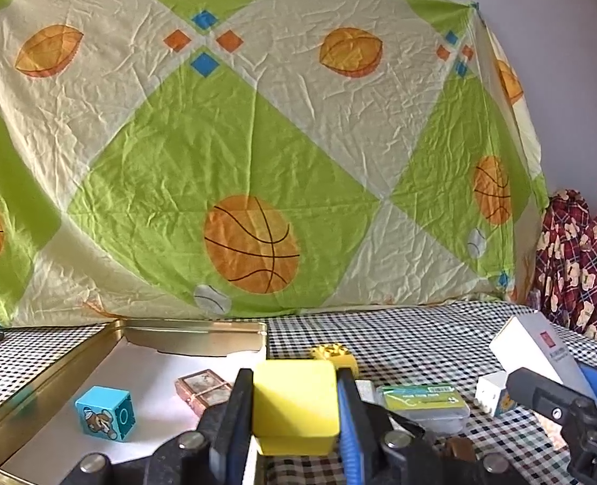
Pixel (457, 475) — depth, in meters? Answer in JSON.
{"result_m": 0.059}
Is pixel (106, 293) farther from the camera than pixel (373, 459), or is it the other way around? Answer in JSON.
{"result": "pixel (106, 293)"}
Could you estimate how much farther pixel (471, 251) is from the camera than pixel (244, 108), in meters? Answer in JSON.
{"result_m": 0.147}
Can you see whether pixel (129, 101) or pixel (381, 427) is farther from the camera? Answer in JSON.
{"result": "pixel (129, 101)"}
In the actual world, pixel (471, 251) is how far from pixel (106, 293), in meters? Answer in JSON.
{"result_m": 0.724}
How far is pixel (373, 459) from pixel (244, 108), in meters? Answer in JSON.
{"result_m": 0.528}
